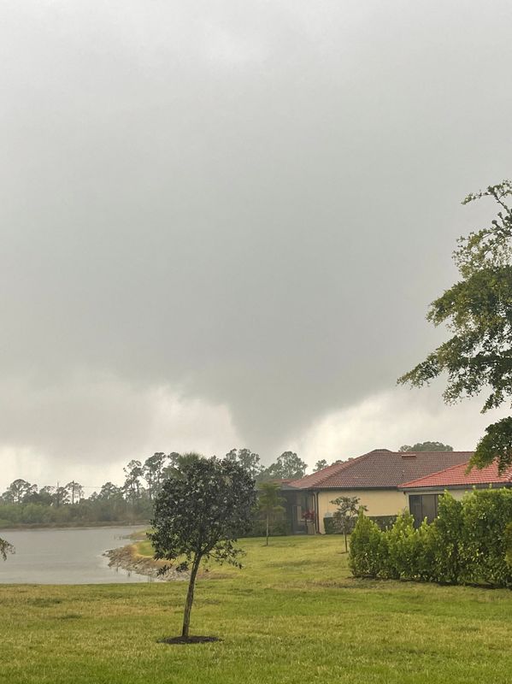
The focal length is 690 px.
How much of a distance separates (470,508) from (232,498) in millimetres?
13130

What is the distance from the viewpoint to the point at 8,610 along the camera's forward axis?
2234 centimetres

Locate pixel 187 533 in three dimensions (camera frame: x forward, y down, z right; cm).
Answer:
(1598, 443, -158)

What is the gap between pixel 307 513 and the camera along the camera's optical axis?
63.5 meters

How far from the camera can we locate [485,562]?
995 inches

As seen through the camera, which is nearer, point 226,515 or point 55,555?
point 226,515

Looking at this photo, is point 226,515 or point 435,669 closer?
point 435,669

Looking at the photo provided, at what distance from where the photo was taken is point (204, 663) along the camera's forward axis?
12516 mm

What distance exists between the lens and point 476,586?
995 inches

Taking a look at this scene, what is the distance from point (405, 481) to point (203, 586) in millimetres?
35913

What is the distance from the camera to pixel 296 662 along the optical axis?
12.5 metres

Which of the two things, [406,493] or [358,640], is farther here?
[406,493]

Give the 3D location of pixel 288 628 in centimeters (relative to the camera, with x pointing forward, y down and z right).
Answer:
(1686, 701, 79)

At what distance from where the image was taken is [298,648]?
14.0 m

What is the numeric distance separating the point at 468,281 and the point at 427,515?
29538mm

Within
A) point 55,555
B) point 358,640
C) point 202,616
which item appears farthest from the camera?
point 55,555

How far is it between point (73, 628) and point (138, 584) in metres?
14.6

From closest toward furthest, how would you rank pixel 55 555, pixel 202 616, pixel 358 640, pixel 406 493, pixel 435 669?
pixel 435 669
pixel 358 640
pixel 202 616
pixel 406 493
pixel 55 555

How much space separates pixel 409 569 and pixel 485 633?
1208cm

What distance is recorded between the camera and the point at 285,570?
115ft

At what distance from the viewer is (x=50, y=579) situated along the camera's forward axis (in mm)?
40406

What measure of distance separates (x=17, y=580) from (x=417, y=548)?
25.2 metres

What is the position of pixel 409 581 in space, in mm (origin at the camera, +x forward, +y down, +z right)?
(27438, 9539, 6121)
